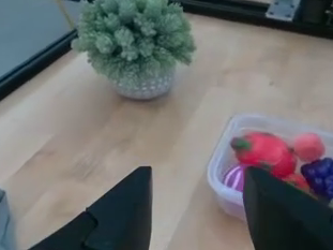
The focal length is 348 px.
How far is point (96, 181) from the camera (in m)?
0.371
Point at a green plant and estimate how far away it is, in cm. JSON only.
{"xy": [135, 35], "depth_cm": 40.8}
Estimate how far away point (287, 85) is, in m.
0.514
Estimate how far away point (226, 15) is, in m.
0.697
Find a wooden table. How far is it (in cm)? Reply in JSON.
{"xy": [327, 73], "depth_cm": 54.2}
